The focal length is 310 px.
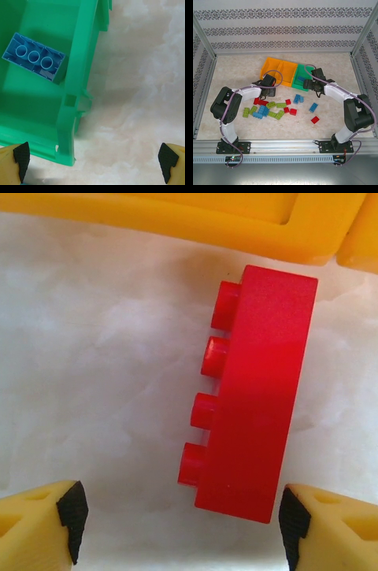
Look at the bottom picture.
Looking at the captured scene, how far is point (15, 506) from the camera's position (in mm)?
72

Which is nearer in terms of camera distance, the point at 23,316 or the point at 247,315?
the point at 247,315

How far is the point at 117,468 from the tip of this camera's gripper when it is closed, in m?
0.027

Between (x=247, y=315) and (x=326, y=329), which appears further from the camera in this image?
(x=326, y=329)

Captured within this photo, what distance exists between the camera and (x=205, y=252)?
112mm

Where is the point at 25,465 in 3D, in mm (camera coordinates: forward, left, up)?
(108, 58, -30)

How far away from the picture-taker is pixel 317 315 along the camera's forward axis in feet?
0.364

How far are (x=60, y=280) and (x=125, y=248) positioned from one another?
0.088 ft

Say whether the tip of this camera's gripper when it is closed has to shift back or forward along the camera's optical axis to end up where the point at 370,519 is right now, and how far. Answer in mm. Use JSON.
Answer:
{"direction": "back", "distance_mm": 23}

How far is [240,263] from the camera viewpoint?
0.112m

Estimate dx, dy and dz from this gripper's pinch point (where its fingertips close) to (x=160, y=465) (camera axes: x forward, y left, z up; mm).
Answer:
(14, 8, 6)

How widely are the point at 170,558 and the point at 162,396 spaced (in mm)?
56

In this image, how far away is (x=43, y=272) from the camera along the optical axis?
0.113 m

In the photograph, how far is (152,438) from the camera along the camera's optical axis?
0.108 m

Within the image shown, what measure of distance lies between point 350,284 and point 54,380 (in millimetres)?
111

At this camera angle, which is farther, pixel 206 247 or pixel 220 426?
pixel 206 247

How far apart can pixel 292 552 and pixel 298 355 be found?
5.4 cm

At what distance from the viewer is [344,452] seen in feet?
0.353

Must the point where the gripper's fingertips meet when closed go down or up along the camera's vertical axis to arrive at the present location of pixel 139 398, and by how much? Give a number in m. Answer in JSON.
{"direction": "up", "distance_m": 0.029}

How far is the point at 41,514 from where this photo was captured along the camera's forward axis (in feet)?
0.223

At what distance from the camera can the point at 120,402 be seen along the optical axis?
109 millimetres

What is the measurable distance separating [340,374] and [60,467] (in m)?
0.104

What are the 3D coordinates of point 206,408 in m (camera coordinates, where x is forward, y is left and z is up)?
(0.086, -0.005, -0.007)

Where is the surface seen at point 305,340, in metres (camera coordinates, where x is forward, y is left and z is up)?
(0.083, -0.031, 0.011)
